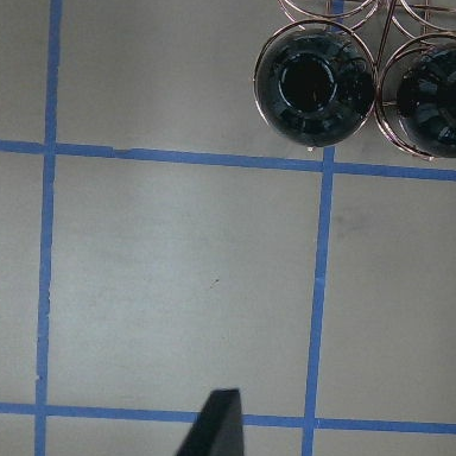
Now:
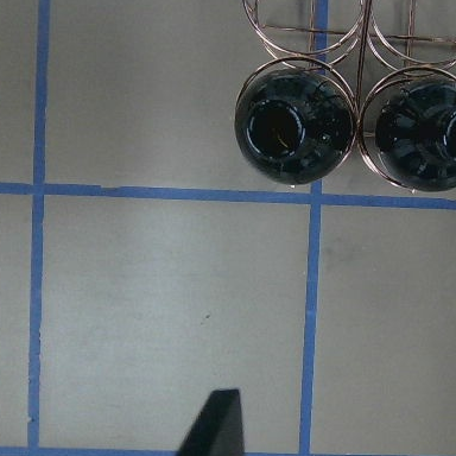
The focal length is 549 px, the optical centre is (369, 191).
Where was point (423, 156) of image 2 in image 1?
[446, 120]
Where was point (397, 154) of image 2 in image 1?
[418, 120]
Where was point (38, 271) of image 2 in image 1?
[48, 231]
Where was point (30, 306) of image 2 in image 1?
[40, 266]
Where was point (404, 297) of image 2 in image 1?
[413, 267]
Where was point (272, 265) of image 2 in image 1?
[283, 231]
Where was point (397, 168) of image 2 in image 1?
[417, 133]
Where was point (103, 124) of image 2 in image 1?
[116, 85]
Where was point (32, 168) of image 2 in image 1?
[44, 127]
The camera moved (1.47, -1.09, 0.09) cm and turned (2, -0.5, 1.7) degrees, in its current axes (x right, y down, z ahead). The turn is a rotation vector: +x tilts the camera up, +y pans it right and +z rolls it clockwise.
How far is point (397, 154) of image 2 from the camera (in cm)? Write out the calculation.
In image 1: (418, 120)
Lens distortion: small
With the camera's turn undone = (418, 120) rotated by (-2, 0.5, -1.7) degrees = (421, 138)
Disparity in x = 421 - 397 = 24 px
Pixels from centre = 421 - 369 = 52 px
Depth = (focal length · move right - pixels from centre · move ahead) / disparity = (549 · 1.47 - 52 · 0.09) / 24 = (807.03 - 4.68) / 24 = 802.35 / 24 = 33.4 cm
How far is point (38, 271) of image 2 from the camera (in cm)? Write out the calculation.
In image 1: (48, 231)
Lens distortion: small
With the camera's turn undone = (48, 231) rotated by (-2, 0.5, -1.7) degrees = (55, 260)
Disparity in x = 55 - 38 = 17 px
Pixels from centre = 55 - 369 = -314 px
Depth = (focal length · move right - pixels from centre · move ahead) / disparity = (549 · 1.47 - (-314) · 0.09) / 17 = (807.03 - (-28.26)) / 17 = 835.29 / 17 = 49.1 cm
